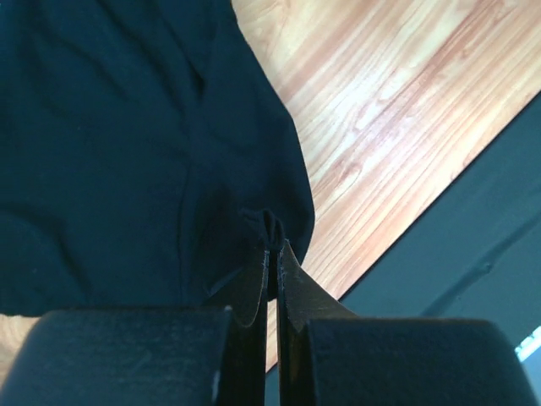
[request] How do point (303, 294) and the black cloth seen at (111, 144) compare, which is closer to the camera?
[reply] point (303, 294)
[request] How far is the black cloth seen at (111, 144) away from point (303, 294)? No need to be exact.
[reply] 202 millimetres
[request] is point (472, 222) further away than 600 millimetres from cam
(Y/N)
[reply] N
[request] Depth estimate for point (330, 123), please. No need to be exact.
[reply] 226 millimetres
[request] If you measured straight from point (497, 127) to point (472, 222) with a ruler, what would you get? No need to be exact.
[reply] 67 millimetres
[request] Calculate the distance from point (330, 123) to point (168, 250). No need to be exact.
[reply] 148 millimetres
